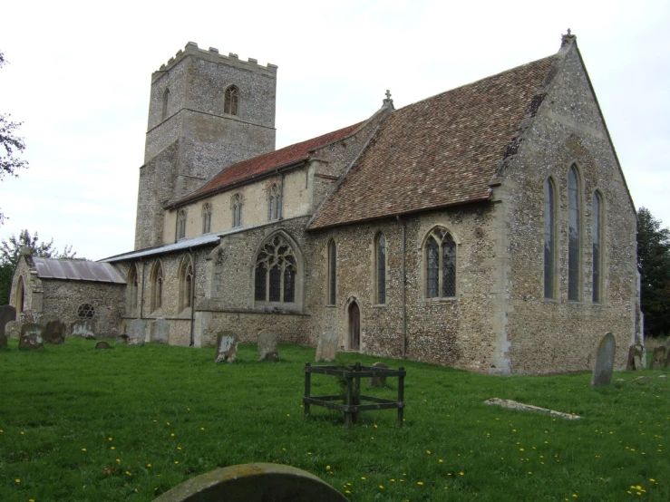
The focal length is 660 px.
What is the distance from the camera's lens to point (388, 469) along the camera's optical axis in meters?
7.42

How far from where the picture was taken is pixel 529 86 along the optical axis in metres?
22.4

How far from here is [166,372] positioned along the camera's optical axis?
1510 centimetres

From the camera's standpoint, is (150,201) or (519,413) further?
(150,201)

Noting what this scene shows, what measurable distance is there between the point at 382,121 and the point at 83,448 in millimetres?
23974

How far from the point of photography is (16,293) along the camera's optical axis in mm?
35312

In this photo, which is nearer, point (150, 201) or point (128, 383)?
point (128, 383)

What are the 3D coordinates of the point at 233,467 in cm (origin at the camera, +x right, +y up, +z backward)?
(-55, -118, -357)

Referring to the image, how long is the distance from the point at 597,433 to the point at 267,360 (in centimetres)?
1013

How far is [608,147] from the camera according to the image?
23.7 m

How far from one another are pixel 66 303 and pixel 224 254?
11677 millimetres

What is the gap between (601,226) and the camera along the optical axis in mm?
23203

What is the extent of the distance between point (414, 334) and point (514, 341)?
3442mm

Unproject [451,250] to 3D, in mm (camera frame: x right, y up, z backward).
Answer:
(3681, 14, -20625)

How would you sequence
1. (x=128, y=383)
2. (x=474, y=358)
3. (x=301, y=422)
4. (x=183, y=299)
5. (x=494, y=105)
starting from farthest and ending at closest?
(x=183, y=299) → (x=494, y=105) → (x=474, y=358) → (x=128, y=383) → (x=301, y=422)

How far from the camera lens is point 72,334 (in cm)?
2795

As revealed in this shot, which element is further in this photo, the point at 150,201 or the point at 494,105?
the point at 150,201

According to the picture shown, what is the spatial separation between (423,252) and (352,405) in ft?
41.0

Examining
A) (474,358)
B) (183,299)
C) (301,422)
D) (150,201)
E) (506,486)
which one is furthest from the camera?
(150,201)

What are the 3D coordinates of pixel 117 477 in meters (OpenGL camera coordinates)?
(-2.26, -2.35, -6.82)

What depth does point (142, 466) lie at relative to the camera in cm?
710

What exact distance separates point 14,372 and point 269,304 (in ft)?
43.8

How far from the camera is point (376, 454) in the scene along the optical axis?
8.00 m
